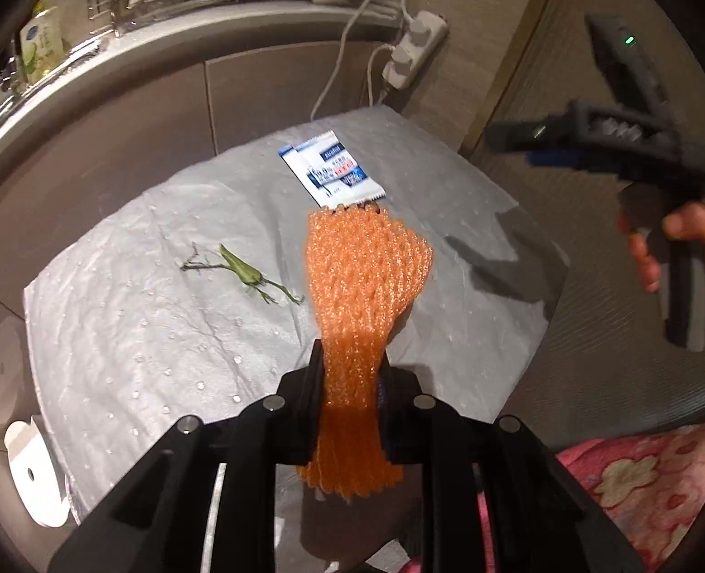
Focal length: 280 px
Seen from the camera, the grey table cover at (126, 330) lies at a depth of 16.5 cm.
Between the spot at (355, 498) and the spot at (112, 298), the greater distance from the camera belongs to the spot at (112, 298).
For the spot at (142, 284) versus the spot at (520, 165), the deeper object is the spot at (520, 165).
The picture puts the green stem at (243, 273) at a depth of 20.0 cm.
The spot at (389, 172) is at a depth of 30.0 cm.
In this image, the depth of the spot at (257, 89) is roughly 30.5 cm.
